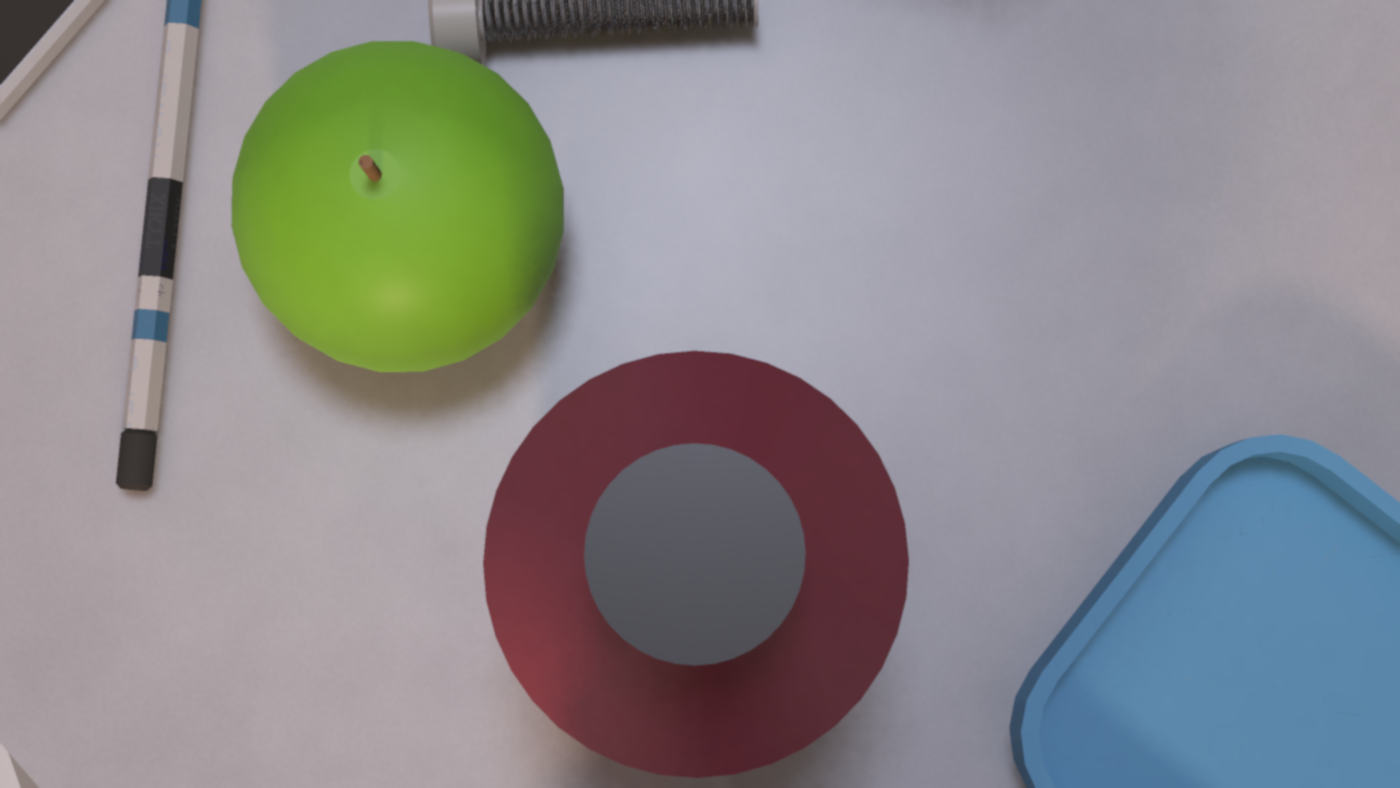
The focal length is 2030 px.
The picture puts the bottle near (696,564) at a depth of 0.274 m.
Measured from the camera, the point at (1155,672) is 0.406 m away.
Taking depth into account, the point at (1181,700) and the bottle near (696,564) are 0.167 m apart.
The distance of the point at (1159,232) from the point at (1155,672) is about 0.090 m.
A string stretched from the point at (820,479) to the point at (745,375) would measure 0.023 m.
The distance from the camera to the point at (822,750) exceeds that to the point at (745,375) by 0.093 m.
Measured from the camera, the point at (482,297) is 0.372 m away.
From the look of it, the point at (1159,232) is 0.419 m from the camera.
